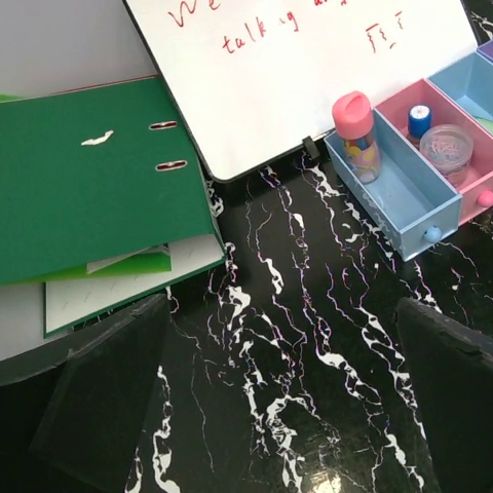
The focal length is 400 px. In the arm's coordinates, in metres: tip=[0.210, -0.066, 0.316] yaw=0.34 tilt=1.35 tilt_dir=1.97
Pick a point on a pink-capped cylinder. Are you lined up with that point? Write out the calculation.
Pink-capped cylinder: at (351, 110)
Spot straight below the gripper: (360, 401)
Error right in the picture ~ 0.023 m (measured in the arm's xy plane; from this camera angle, the point appears left of the landing spot)
Error up in the picture ~ 0.276 m
Picture right, in the arm's axes = (cos(yaw), sin(yaw)) = (cos(0.34), sin(0.34)) = (0.943, 0.333)
Picture up, in the arm's axes = (-sin(yaw), cos(yaw)) = (-0.333, 0.943)
Move = error right * picture right + error up * picture up = 0.023 * (0.943, 0.333) + 0.276 * (-0.333, 0.943) = (-0.070, 0.268) m
New position = tip + move = (0.210, -0.066) + (-0.070, 0.268) = (0.140, 0.202) m
Length of the move = sqrt((-0.070)**2 + 0.268**2) = 0.277 m
Lined up (within 0.02 m)? 0.277 >= 0.02, so no
